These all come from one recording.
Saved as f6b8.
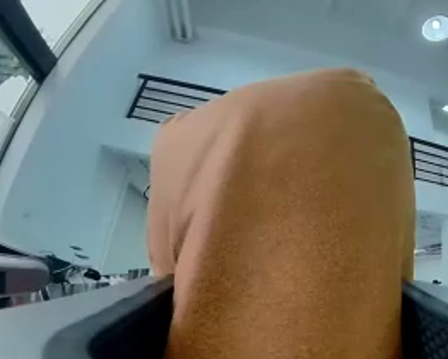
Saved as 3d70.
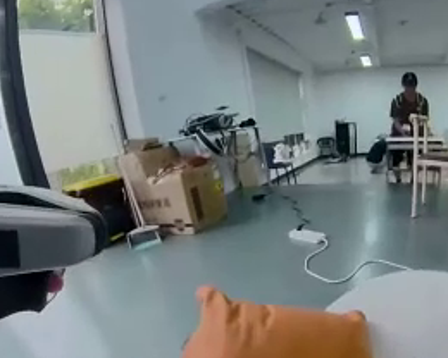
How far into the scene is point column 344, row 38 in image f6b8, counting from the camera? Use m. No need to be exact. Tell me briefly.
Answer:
Close to 4.1 m.
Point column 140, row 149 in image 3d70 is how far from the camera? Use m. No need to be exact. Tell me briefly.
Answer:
About 2.3 m.
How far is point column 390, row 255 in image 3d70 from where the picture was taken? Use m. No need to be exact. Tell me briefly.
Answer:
1.1 m, roughly.
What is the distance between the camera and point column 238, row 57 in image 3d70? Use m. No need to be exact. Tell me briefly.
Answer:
Somewhere near 4.3 m.
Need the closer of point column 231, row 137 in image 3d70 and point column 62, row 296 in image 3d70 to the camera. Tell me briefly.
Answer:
Point column 62, row 296 in image 3d70, it seems.
